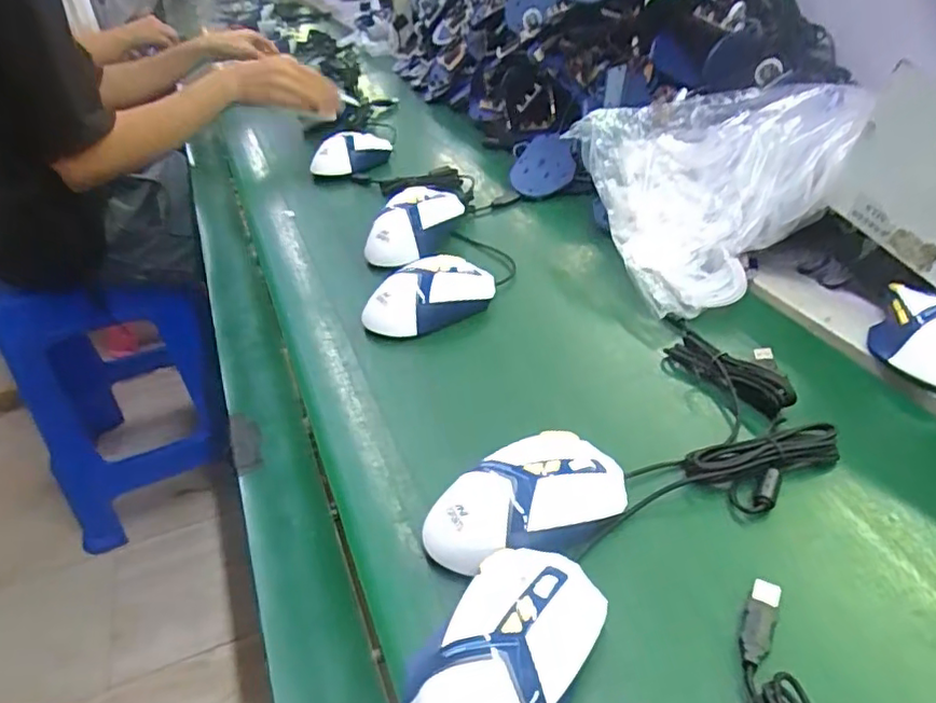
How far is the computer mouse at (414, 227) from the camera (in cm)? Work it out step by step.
Edges: (438, 190), (382, 268)
Real span ≈ 10.0 cm
Apparent span = √((438 − 382)² + (268 − 190)²) = 96 px
Focal length ≈ 630 px
Depth = focal length × real span / apparent span = 630 × 10.0 / 96 = 65.6 cm
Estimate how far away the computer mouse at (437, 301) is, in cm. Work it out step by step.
Edges: (363, 328), (490, 273)
Real span ≈ 12.2 cm
Apparent span = √((490 − 363)² + (328 − 273)²) = 138 px
Depth = focal length × real span / apparent span = 630 × 12.2 / 138 = 55.7 cm
